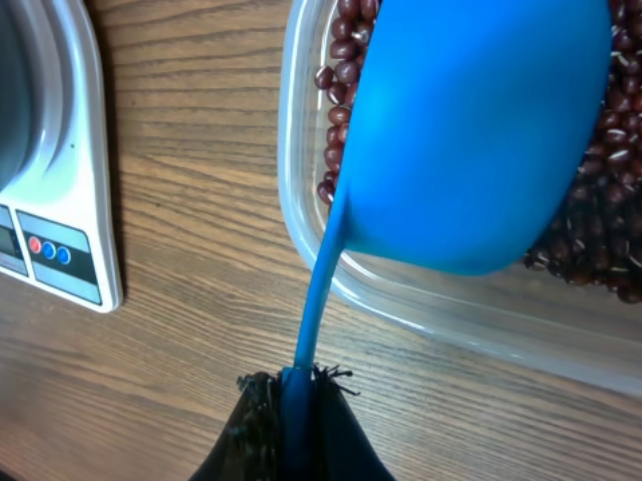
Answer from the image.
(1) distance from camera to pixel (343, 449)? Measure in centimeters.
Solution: Close to 6.2 cm.
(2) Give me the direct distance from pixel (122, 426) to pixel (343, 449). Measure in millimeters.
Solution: It's about 338 mm.
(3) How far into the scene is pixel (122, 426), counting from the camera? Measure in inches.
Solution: 13.2 in from the camera.
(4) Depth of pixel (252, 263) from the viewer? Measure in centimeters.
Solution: Its depth is about 23.8 cm.
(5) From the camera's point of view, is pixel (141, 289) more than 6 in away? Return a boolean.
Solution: true
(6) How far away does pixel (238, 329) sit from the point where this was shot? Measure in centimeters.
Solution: Roughly 25.5 cm from the viewpoint.
